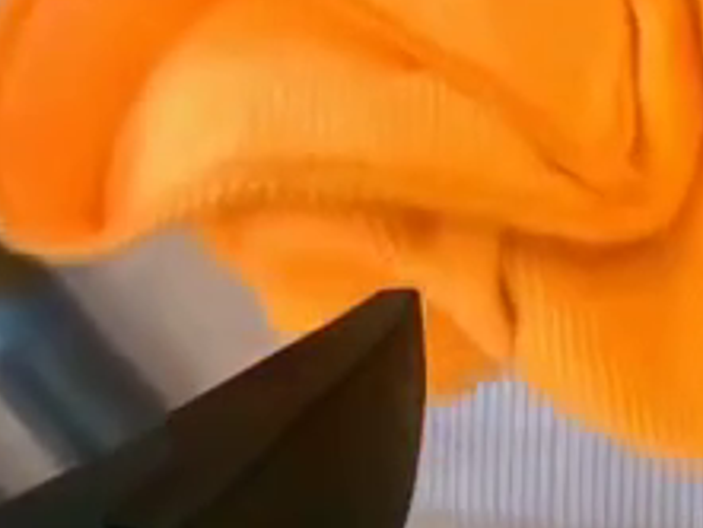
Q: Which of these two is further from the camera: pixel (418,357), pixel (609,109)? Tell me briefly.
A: That's pixel (609,109).
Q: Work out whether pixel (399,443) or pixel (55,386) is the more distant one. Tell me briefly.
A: I'd go with pixel (55,386).
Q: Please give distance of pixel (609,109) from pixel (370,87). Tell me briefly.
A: Around 3.7 cm.
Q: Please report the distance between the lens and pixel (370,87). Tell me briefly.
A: It's roughly 16.0 cm from the lens.
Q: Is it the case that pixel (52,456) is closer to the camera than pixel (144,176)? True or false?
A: false
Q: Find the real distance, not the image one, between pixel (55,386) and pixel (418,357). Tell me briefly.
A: About 21.4 cm.
